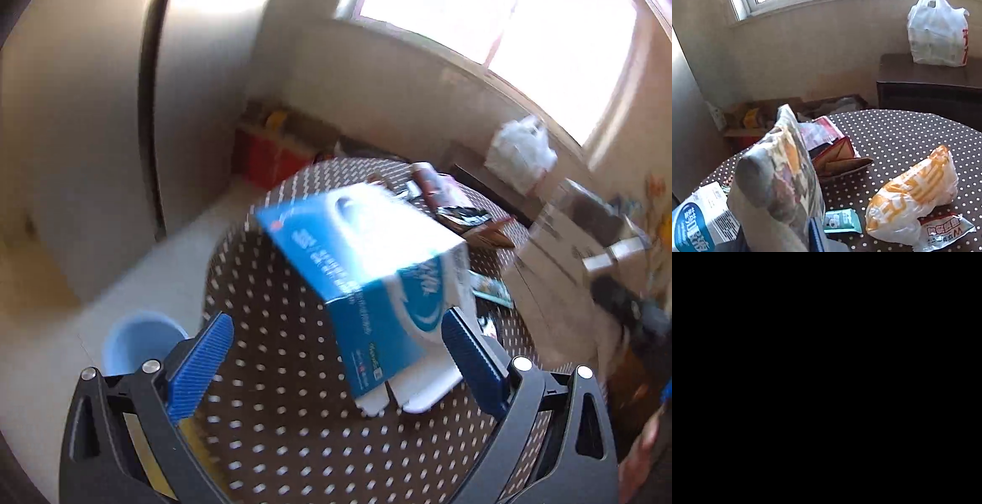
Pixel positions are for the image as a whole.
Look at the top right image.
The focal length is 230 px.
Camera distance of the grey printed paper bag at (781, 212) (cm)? About 8 cm
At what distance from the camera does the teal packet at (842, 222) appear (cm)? About 22 cm
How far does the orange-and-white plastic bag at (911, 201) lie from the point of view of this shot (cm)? About 20 cm
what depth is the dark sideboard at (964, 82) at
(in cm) About 67 cm
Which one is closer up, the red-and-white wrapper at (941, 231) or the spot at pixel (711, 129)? The red-and-white wrapper at (941, 231)
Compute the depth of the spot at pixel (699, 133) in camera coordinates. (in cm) About 100 cm
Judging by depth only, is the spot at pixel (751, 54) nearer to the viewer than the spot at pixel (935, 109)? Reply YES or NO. NO
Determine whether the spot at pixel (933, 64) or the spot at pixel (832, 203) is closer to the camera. The spot at pixel (832, 203)
